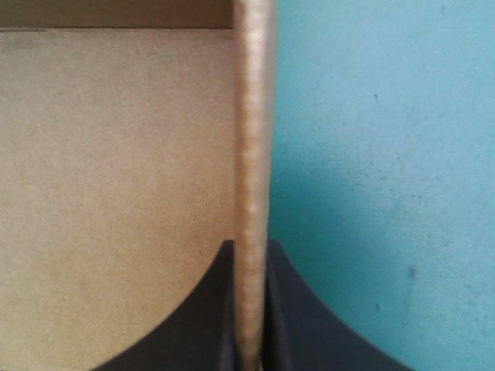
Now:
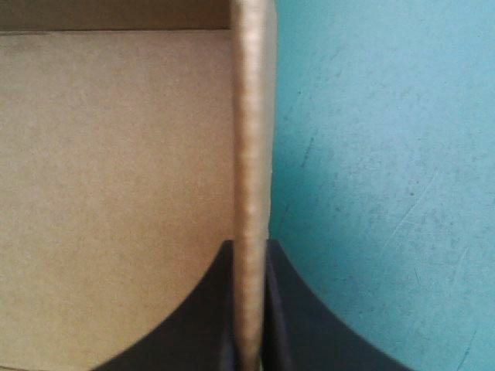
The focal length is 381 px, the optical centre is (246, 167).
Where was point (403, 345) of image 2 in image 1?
hidden
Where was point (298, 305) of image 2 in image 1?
on the gripper
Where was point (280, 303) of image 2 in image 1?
on the gripper
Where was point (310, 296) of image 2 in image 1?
on the gripper
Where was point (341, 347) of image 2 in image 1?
on the gripper
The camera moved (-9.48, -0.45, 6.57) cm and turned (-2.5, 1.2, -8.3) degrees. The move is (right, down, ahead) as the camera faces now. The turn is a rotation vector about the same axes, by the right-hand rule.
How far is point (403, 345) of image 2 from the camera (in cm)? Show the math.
Same point in image 1: hidden, so can't triangulate
Estimated depth ≈ 26.0 cm
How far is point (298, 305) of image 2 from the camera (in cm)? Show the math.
Same point in image 1: it moves with the camera, so can't triangulate
Estimated depth ≈ 8.2 cm
